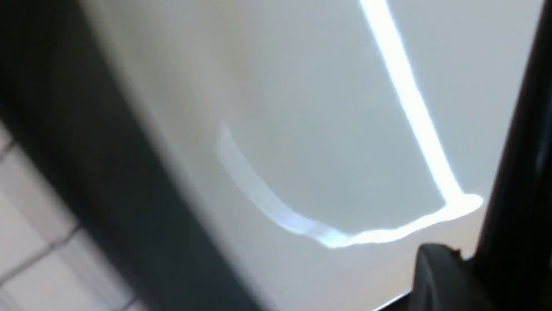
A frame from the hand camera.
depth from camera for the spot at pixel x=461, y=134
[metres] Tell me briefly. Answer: 0.254 meters or so.
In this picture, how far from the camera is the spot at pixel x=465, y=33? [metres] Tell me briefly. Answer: Close to 0.231 meters.
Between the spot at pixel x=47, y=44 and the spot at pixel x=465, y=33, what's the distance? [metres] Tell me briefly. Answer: ~0.182 meters
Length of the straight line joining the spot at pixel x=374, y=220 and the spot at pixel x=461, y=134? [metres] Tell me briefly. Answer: Around 0.063 meters.
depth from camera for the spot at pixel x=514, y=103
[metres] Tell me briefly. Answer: 0.250 meters.
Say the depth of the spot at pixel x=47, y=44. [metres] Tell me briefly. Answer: That's 0.213 meters.
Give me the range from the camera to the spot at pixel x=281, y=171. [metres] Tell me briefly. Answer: 0.250 meters.
